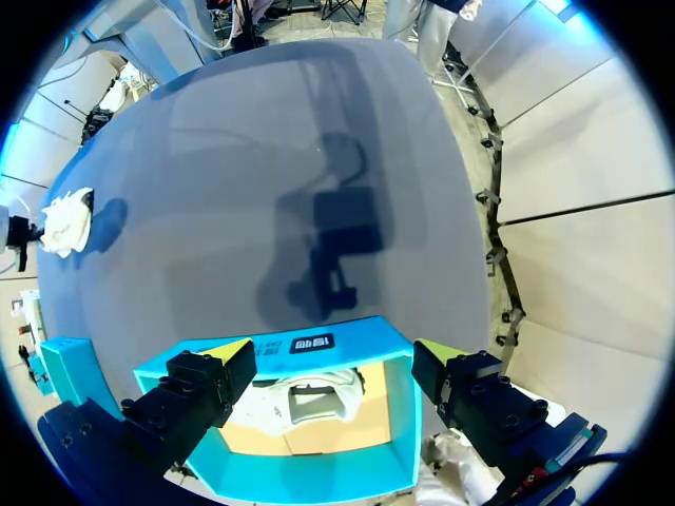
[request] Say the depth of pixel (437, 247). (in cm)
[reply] 35.8 cm
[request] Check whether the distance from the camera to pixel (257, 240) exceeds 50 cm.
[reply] no
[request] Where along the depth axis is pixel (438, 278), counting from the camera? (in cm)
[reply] 35.7 cm
